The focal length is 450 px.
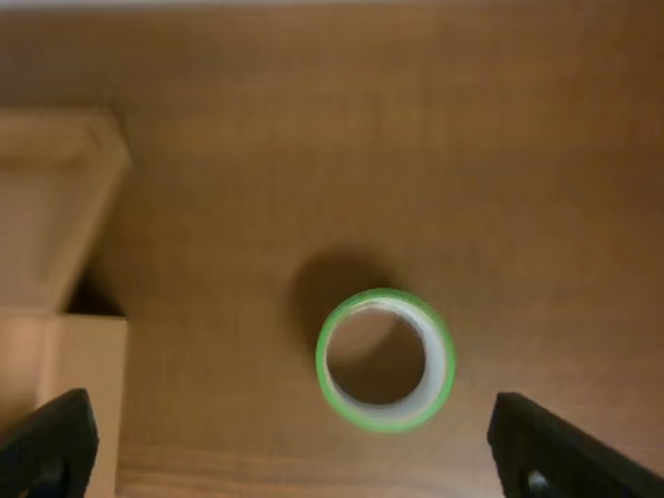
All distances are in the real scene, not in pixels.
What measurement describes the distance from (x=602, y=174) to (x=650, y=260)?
2.94 inches

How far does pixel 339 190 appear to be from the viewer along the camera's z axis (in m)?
0.366

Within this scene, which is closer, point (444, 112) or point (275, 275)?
point (275, 275)

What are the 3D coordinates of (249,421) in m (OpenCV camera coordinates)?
(-0.062, 0.129, 0.334)

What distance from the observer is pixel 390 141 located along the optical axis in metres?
0.375

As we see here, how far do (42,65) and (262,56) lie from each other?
200mm

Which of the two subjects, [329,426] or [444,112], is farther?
[444,112]

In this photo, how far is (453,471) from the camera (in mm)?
331

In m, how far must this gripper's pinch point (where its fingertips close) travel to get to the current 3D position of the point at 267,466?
0.269

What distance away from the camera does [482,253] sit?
360 mm

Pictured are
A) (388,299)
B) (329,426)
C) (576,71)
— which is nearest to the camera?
(388,299)

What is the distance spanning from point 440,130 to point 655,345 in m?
0.227

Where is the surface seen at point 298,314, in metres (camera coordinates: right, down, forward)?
(-0.027, 0.051, 0.348)

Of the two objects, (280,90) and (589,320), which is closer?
(589,320)

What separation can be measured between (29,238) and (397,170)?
27.3 centimetres

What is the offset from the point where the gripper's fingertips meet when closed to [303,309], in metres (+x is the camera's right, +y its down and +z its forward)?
(-0.015, 0.012, 0.254)

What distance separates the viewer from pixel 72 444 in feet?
0.266

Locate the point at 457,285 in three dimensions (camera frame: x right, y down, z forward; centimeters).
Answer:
(9.6, 2.8, 35.5)

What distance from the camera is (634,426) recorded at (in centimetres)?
33.9

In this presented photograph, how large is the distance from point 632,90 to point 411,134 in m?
0.186

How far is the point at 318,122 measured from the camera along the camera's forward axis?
0.377 meters

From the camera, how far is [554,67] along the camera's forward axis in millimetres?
390

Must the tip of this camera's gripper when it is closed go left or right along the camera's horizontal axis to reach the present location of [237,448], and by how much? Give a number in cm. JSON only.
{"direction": "left", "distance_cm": 6.3}

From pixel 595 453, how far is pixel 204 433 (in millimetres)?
314

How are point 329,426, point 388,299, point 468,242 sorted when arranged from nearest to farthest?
point 388,299
point 329,426
point 468,242

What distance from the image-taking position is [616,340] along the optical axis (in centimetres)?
35.0

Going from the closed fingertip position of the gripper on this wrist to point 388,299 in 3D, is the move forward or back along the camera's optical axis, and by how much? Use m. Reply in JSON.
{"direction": "forward", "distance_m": 0.211}
